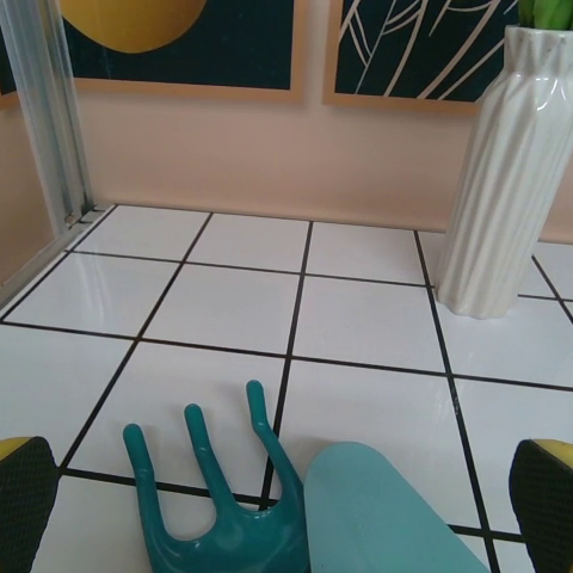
Would lifting the teal scoop at (x=374, y=513) straight up in the picture leave it on the left side of the image?
no
From the camera's view, does putting your hand on the right side of the teal toy rake at (x=217, y=498) and pushing move the teal toy rake at (x=217, y=498) toward the teal scoop at (x=374, y=513)?
no
